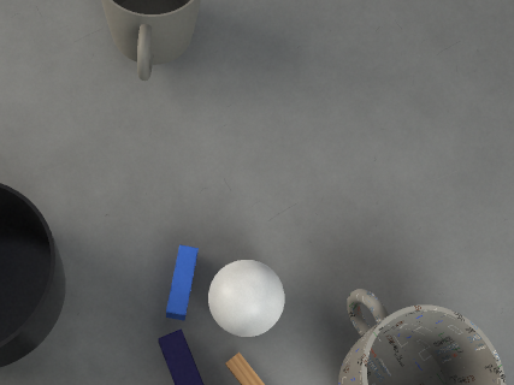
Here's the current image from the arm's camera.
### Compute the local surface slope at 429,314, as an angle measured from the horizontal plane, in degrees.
87°.

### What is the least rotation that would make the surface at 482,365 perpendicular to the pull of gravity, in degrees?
89°.

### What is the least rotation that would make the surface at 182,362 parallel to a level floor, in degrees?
0°.

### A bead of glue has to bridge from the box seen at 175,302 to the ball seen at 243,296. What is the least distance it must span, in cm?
1.4 centimeters.

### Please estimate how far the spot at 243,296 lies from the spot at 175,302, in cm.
5.8 centimeters.

